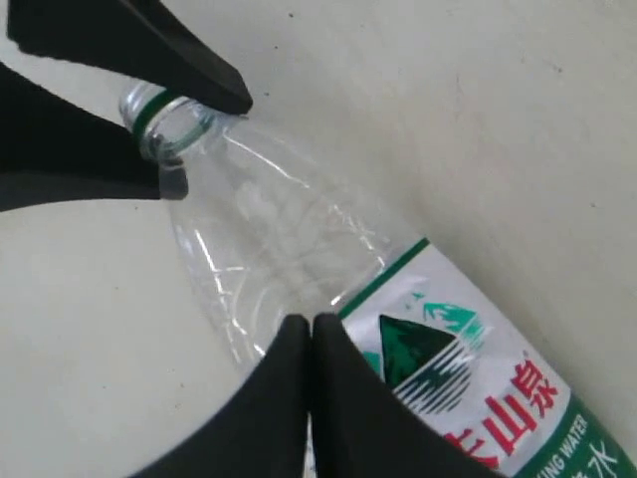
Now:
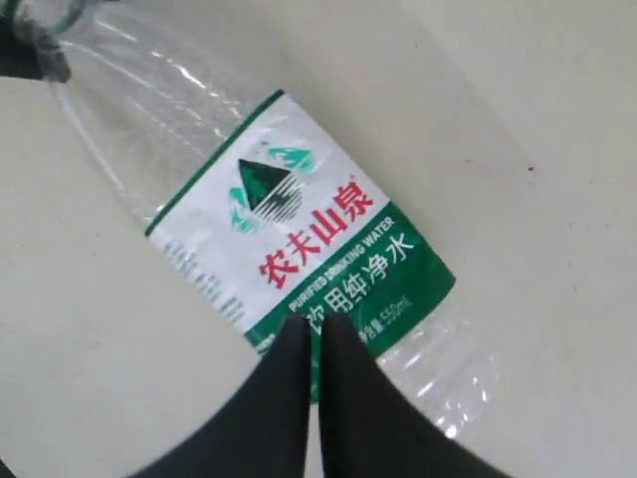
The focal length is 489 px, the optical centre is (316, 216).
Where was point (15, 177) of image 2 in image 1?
[117, 299]
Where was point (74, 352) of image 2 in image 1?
out of view
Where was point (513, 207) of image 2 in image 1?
out of view
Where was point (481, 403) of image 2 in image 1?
out of view
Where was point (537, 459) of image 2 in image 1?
out of view
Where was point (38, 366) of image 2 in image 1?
out of view
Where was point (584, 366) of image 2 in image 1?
out of view
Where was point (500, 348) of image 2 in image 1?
out of view
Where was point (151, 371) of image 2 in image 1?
out of view
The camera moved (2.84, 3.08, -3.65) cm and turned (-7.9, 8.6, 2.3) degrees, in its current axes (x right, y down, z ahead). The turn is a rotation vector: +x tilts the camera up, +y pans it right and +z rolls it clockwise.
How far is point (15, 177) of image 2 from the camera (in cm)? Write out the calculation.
Match in image 1: (117, 299)
Lens distortion: small
With the camera's turn undone = (117, 299) rotated by (7.9, -8.6, -2.3) degrees = (32, 244)
Parallax in y = 244 − 177 = 67 px
Pixels from centre = 244 − 216 = 28 px
Depth = (focal length × move down − pixels from centre × move ahead) ÷ parallax = (489 × 3.08 − 28 × (-3.65)) ÷ 67 = (1506.12 − (-102.2)) ÷ 67 = 1608.32 ÷ 67 = 24.0 cm
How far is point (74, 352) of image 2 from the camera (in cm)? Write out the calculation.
Match in image 1: out of view, so can't triangulate
Estimated depth ≈ 26.6 cm
